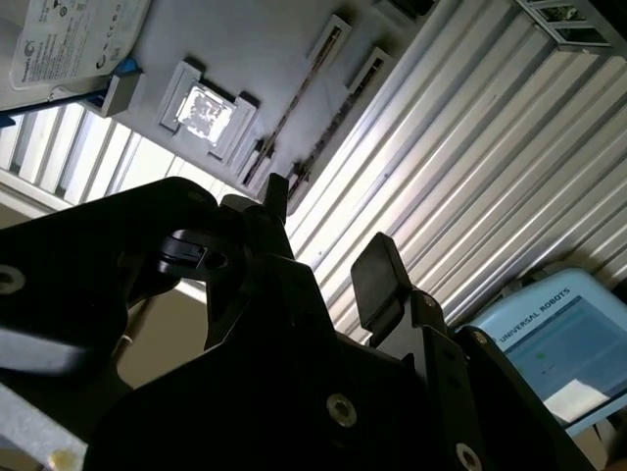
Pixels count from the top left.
Prompt: Please estimate how far the blue pendant @ (558, 339) lies from point (428, 68).
Response: Around 29.1 cm, point to point.

Prompt: So how far away from us is the blue pendant @ (558, 339) in this picture?
Response: Looks like 38.1 cm.

Prompt: I need the actual distance from point (182, 121) to point (19, 62), not the on-screen one.
Response: Looks like 12.3 cm.

Prompt: Point (19, 62) — depth?
Response: Looks like 18.4 cm.

Prompt: Compare the depth of point (199, 26) and point (474, 172); which is closer to the camera?
Response: I'd say point (199, 26).

Prompt: Need depth of point (622, 147) from the camera.
Response: Looks like 32.6 cm.

Prompt: What's the distance to point (182, 121) from the camera position?
Response: About 30.0 cm.

